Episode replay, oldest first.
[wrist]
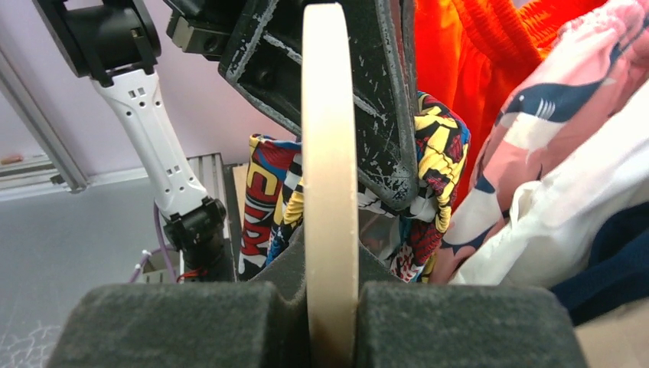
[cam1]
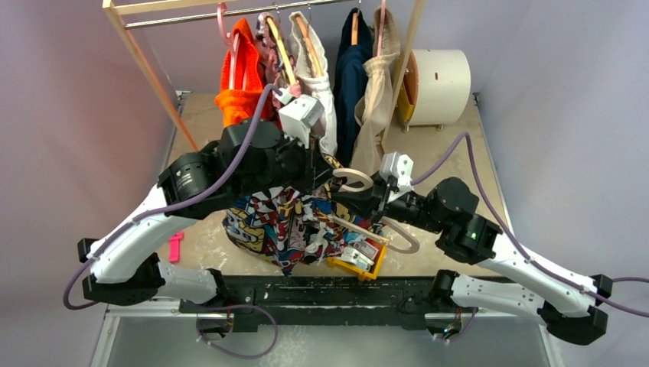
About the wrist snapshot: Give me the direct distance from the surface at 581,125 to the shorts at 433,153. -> Straight line: 7.0 in.
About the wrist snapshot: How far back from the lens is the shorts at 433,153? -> Its depth is about 4.6 in.
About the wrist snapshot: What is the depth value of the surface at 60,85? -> Depth: 23.4 in.
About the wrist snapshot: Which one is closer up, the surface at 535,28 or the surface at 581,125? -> I'd say the surface at 581,125.
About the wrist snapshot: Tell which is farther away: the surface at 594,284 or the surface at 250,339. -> The surface at 594,284.
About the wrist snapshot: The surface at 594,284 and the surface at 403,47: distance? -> 6.8 in or so.
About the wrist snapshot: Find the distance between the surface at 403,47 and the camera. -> The surface at 403,47 sits about 4.5 in away.
